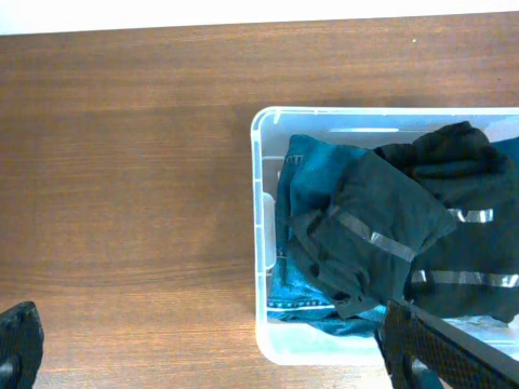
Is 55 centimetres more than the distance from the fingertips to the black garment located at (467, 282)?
yes
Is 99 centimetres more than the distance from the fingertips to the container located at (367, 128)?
yes
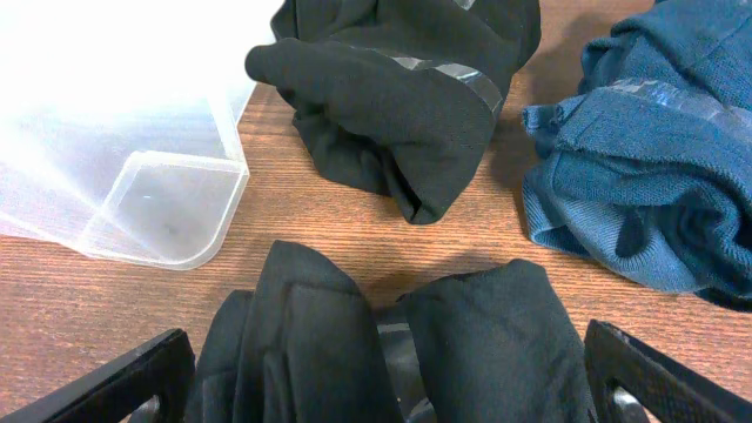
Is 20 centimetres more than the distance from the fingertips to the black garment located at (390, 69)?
yes
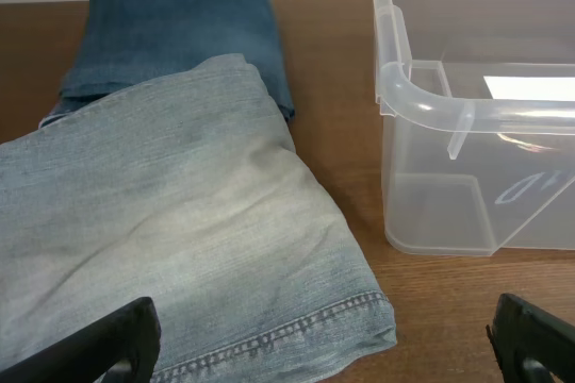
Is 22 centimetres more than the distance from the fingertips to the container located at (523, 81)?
no
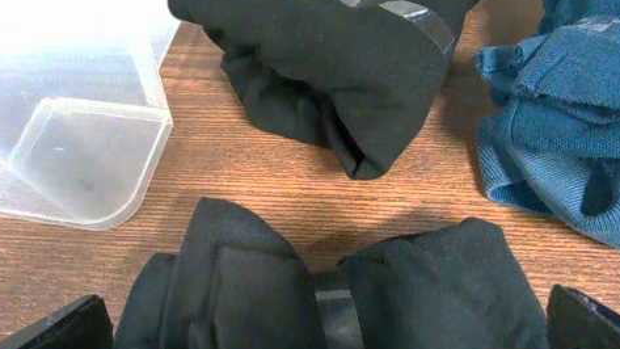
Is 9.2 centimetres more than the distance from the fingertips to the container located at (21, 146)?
no
